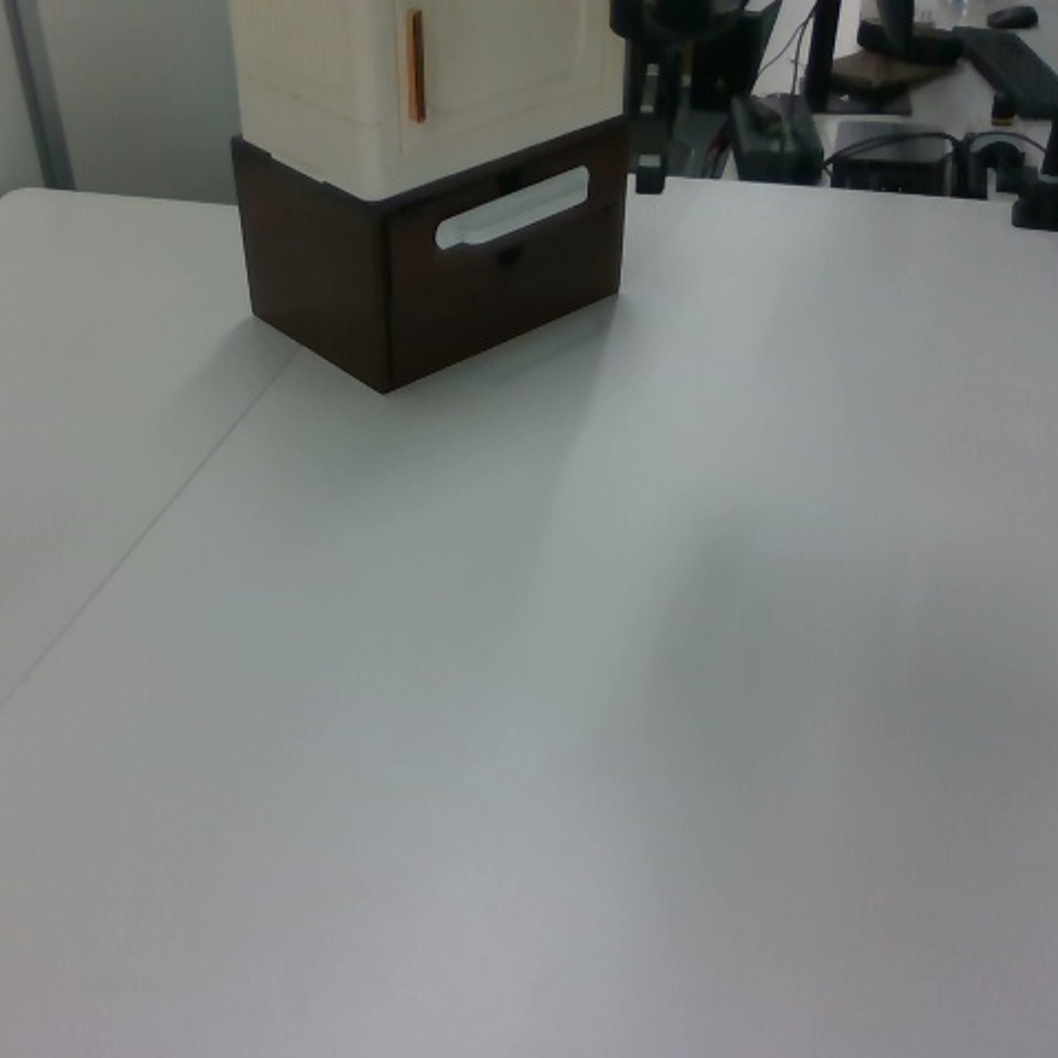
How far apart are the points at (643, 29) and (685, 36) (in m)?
0.030
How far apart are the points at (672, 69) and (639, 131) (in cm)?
5.0
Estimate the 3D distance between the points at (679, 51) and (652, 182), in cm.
9.8
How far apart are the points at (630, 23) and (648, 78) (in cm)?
4.1
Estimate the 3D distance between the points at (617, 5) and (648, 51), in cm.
4.0
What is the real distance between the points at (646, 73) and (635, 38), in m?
0.026
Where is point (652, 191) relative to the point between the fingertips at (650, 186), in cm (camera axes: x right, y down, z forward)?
0.0, 0.5, -0.6
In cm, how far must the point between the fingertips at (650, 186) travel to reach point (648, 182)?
1.7
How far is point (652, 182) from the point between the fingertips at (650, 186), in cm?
1.8
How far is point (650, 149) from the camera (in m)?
1.020
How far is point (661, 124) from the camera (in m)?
0.979
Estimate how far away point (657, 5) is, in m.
0.944
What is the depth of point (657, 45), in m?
0.962
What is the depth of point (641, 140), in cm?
101.7
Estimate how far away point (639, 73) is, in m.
0.974
